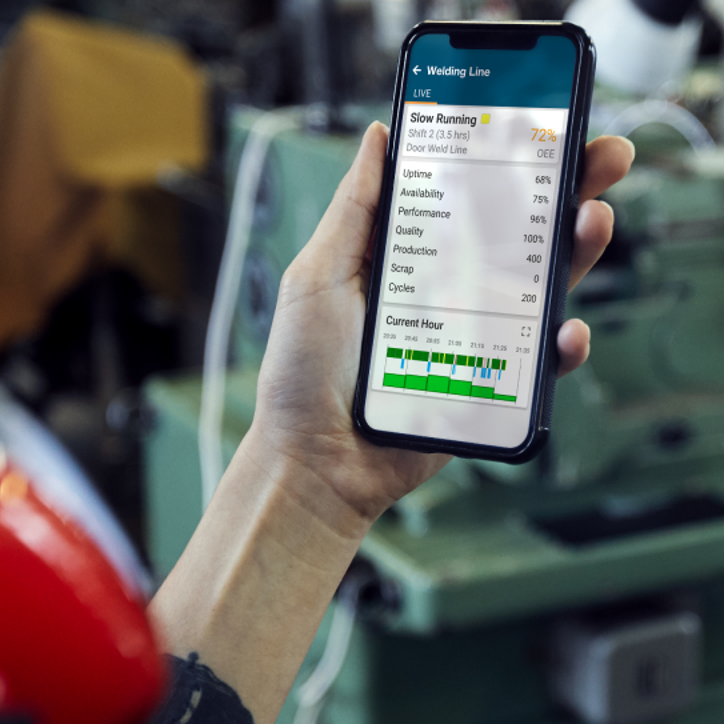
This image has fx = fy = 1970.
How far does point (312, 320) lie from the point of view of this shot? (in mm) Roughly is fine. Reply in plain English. Estimated at 630 millimeters.
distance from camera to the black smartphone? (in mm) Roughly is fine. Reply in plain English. 622 millimeters, roughly.
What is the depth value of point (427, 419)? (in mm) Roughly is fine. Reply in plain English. Its depth is about 617 millimeters.
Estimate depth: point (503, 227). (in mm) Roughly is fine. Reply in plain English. The camera is 620 millimeters from point (503, 227).
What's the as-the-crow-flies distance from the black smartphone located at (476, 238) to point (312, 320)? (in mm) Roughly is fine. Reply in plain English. Around 59 millimeters.
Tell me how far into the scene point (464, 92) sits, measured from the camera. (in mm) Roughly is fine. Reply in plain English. It's roughly 633 millimeters from the lens.
